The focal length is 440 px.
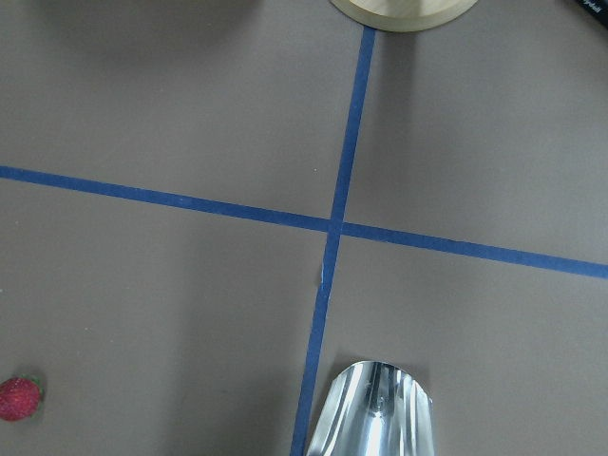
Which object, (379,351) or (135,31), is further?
(135,31)

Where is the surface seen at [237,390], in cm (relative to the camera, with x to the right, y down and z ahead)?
(-5.1, 12.7, 33.7)

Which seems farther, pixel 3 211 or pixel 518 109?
pixel 3 211

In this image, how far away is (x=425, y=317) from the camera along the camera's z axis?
13.01 inches

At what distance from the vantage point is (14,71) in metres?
0.364

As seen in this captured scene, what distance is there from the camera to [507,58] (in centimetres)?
33.6

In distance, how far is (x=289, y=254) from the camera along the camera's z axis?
0.340 metres

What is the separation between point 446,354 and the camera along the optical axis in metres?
0.328

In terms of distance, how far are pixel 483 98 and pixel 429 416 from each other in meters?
0.241

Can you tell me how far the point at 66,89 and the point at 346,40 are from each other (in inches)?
9.14

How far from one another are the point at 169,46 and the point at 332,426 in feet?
1.051

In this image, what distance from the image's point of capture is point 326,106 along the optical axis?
0.344 meters

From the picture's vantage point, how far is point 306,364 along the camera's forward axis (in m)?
0.335

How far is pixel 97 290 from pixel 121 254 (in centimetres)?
3.4

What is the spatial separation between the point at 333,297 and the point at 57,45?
30.8 cm

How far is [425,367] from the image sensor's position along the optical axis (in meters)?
0.329

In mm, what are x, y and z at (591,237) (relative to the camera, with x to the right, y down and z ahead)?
(214, 9, 325)

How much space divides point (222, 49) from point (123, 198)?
14.3 cm

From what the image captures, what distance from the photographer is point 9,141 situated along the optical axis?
361 millimetres

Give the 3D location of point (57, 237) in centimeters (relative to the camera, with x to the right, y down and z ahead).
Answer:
(-19.9, 0.9, 35.4)
